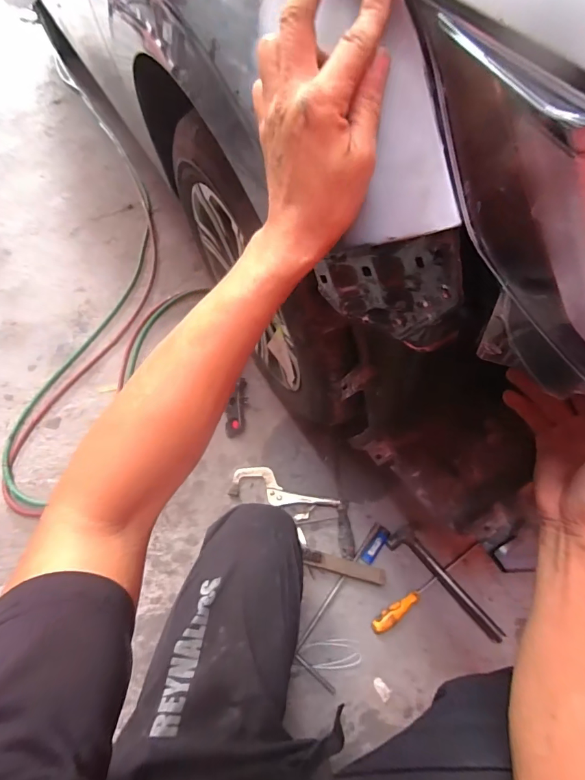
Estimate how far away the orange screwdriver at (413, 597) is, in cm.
77.6
